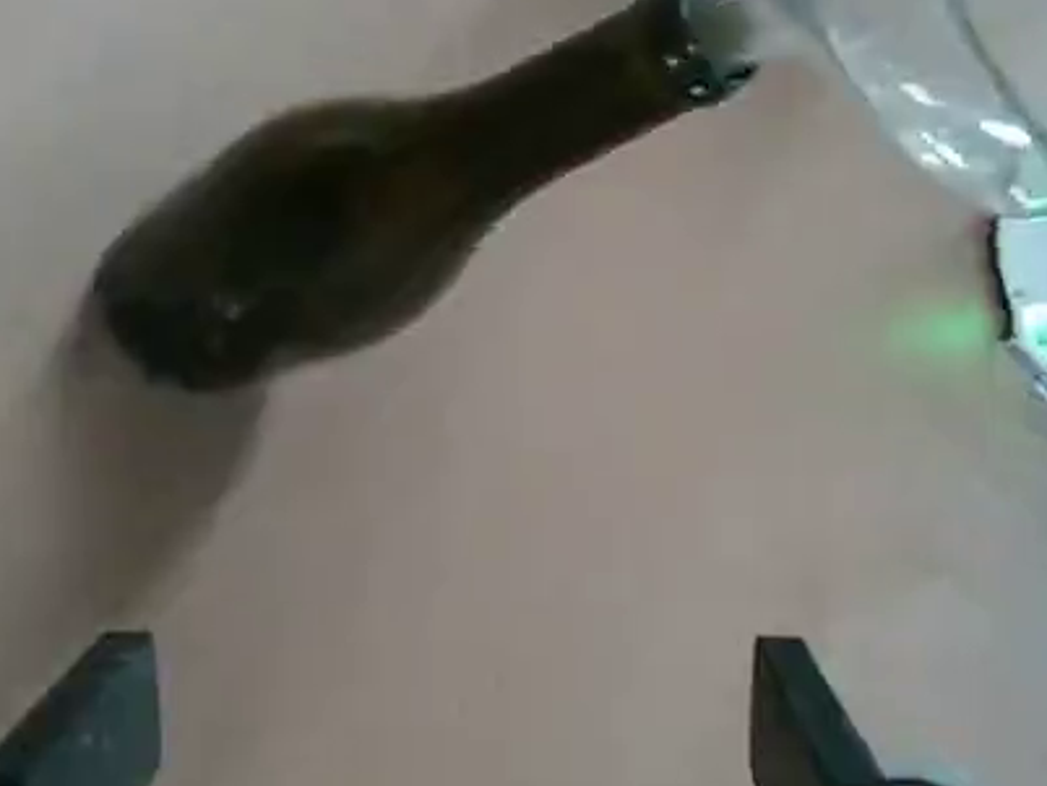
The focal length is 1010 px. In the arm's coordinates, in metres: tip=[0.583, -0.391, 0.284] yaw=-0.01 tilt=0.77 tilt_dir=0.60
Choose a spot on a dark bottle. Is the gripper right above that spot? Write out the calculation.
Dark bottle: pixel (321, 232)
Spot straight below the gripper: (26, 629)
Gap right in the image ≈ 0.037 m
Gap up in the image ≈ 0.119 m
Image right, in the arm's axes = (cos(yaw), sin(yaw)) = (cos(-0.01), sin(-0.01)) = (1.000, -0.010)
Image up, in the arm's axes = (-sin(yaw), cos(yaw)) = (0.010, 1.000)
Move = gap right × image right + gap up × image up = 0.037 × (1.000, -0.010) + 0.119 × (0.010, 1.000) = (0.038, 0.119) m
New position = tip + move = (0.583, -0.391) + (0.038, 0.119) = (0.621, -0.272) m
Distance to move = √(0.038² + 0.119²) = 0.125 m
Lined up (within 0.02 m)? 0.125 ≥ 0.02, so no
